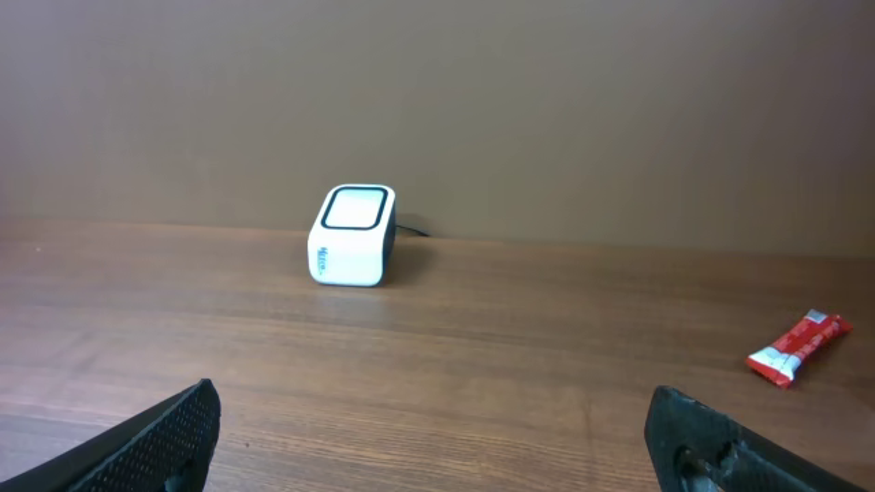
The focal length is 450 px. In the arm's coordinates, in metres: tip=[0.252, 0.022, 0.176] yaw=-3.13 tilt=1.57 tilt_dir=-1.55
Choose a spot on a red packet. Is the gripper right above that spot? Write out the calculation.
Red packet: pixel (775, 361)
Spot straight below the gripper: below the image
Error right in the image ≈ 0.286 m
Error up in the image ≈ 0.229 m
Image right, in the arm's axes = (cos(yaw), sin(yaw)) = (cos(-3.13), sin(-3.13)) = (-1.000, -0.012)
Image up, in the arm's axes = (-sin(yaw), cos(yaw)) = (0.012, -1.000)
Move = error right · image right + error up · image up = 0.286 · (-1.000, -0.012) + 0.229 · (0.012, -1.000) = (-0.283, -0.232) m
Target = tip + move = (0.252, 0.022) + (-0.283, -0.232) = (-0.031, -0.210) m
Distance to move = √((-0.283)² + (-0.232)²) = 0.366 m
Lined up (within 0.02 m)? 0.366 ≥ 0.02, so no
